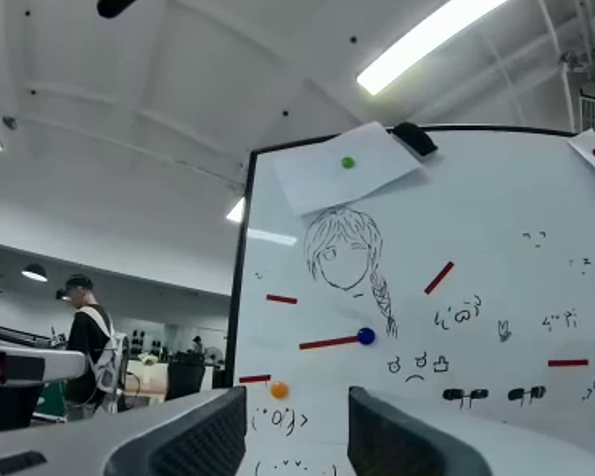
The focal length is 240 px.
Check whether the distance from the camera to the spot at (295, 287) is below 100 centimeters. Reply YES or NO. YES
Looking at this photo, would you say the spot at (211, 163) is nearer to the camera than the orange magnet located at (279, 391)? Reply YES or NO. NO
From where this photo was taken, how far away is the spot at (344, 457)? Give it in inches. 11.6 inches
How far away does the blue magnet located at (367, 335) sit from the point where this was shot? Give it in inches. 15.0 inches
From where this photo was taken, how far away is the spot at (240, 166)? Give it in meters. 3.303 meters
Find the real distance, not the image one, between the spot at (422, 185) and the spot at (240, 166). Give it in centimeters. 312.4 centimeters
